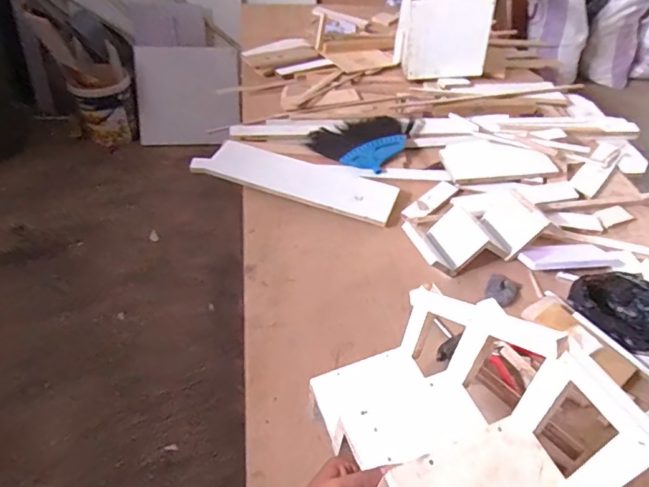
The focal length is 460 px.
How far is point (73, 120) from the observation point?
2147 mm

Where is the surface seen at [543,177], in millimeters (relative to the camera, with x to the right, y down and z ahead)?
(635, -192, 1338)

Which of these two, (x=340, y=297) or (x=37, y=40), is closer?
(x=340, y=297)

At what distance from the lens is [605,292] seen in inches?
41.21

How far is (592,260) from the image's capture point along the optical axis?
1.093m

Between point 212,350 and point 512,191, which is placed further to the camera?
point 212,350

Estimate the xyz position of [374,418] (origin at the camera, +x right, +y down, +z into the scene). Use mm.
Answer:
(55, 192, 506)

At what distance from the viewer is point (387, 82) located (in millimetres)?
1687

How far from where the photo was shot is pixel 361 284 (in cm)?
107.9

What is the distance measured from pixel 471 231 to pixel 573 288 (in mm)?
257

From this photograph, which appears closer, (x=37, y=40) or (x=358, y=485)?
(x=358, y=485)

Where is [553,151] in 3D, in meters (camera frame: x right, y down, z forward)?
(0.672, -0.268, 1.352)

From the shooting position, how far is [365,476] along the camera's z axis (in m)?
0.453

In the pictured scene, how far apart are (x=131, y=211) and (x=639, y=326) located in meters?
1.952

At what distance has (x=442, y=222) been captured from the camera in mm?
1145

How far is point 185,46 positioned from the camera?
240.1 centimetres

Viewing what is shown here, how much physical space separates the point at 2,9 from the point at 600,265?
100.04 inches

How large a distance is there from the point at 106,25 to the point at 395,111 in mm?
1587

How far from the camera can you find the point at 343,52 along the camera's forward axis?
5.747 ft

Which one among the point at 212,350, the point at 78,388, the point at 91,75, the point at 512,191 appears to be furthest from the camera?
the point at 91,75

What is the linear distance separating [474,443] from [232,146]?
3.500ft

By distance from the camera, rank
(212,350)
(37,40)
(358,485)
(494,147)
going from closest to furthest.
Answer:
1. (358,485)
2. (494,147)
3. (212,350)
4. (37,40)

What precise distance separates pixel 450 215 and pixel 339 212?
11.03 inches
